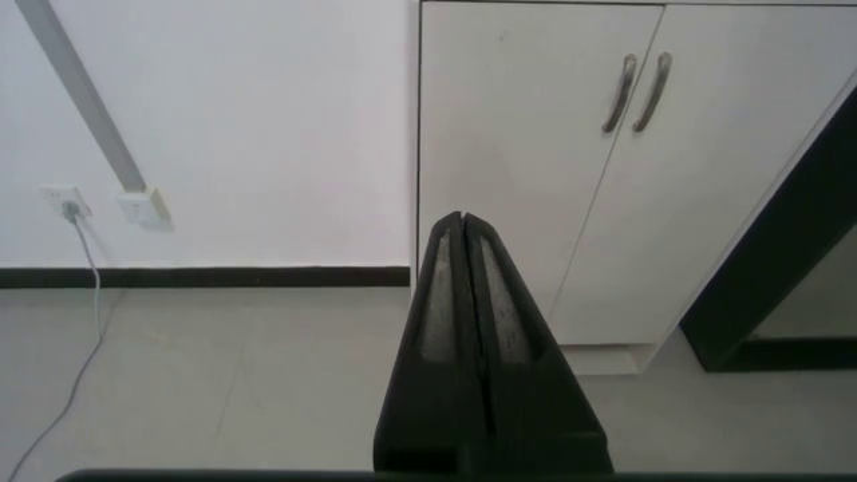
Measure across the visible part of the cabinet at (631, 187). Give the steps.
Physical size ≈ 55.2 cm
Edges: (419, 185), (772, 189)
Size in pixels = √((772 − 419)² + (189 − 185)²) = 353 px
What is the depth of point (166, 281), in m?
1.220
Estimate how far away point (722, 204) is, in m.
0.698
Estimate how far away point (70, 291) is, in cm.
122.5
